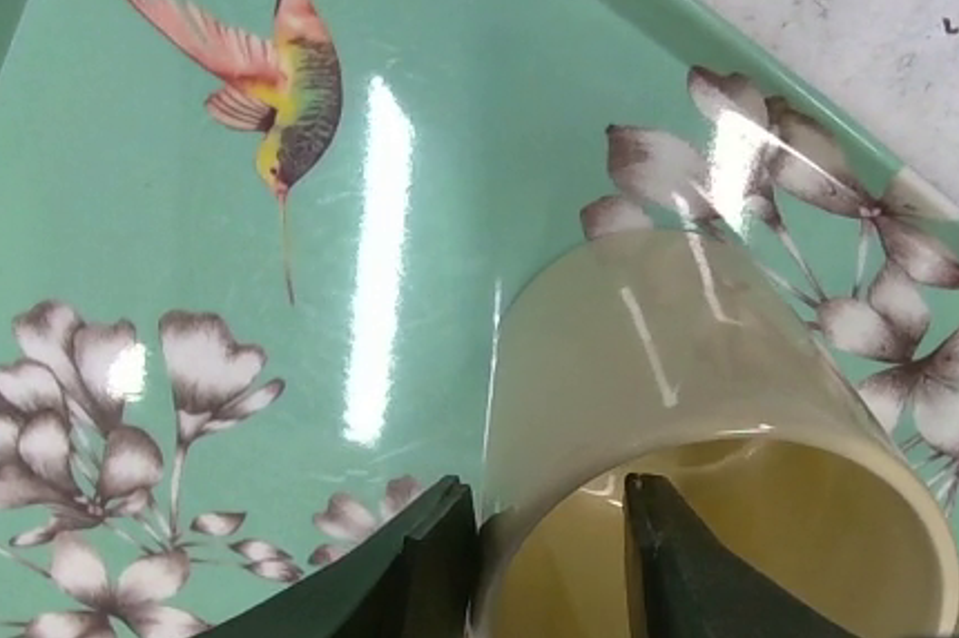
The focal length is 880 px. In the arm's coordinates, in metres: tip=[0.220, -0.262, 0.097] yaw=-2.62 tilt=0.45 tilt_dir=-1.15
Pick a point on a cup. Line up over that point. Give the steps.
Cup: at (654, 353)
Going straight down, the gripper lands at: (548, 495)
Gap right in the picture ~ 0.020 m
Gap up in the picture ~ 0.019 m
Picture right, in the arm's axes = (cos(yaw), sin(yaw)) = (cos(-2.62), sin(-2.62)) = (-0.867, -0.498)
Picture up, in the arm's axes = (-sin(yaw), cos(yaw)) = (0.498, -0.867)
Move = gap right * picture right + gap up * picture up = 0.020 * (-0.867, -0.498) + 0.019 * (0.498, -0.867) = (-0.008, -0.026) m
New position = tip + move = (0.220, -0.262) + (-0.008, -0.026) = (0.212, -0.288) m
Length of the move = sqrt((-0.008)**2 + (-0.026)**2) = 0.027 m
Lined up before moving (within 0.02 m)? 0.027 >= 0.02, so no
